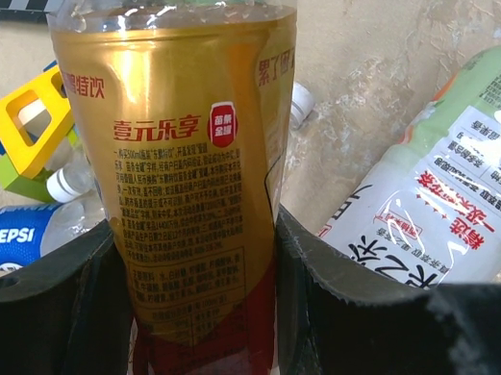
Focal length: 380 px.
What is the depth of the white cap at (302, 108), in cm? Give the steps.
Actual size ≈ 2.9 cm
Edges: (301, 125), (304, 88)
Size in the image = √((304 − 301)² + (125 − 88)²) = 37 px
Distance = focal length × actual size / size in the image = 380 × 2.9 / 37 = 29.8 cm
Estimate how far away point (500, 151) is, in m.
0.184
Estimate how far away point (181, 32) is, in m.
0.071
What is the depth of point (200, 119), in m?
0.077
